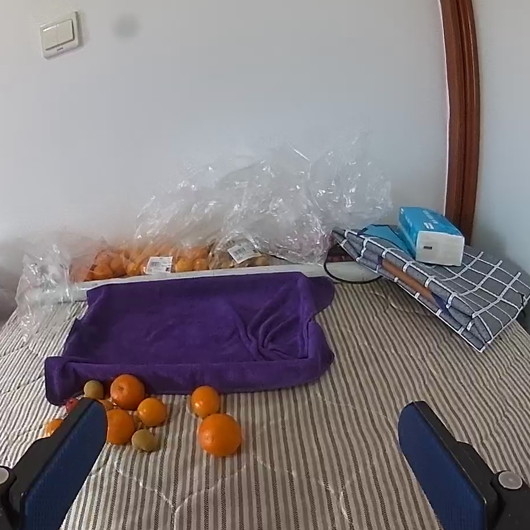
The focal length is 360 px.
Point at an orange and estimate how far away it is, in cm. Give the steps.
Position in the image: (217, 434)
Opposite edges: (197, 435), (241, 435)
Size in the image = 241 − 197 = 44 px
Real size ≈ 4.2 cm
Depth = focal length × real size ÷ size in the image = 360 × 4.2 ÷ 44 = 34.4 cm
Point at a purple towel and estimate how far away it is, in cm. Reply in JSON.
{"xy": [249, 332], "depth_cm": 48.0}
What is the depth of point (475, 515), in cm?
5.9
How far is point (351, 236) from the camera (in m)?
0.568
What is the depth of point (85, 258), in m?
0.633
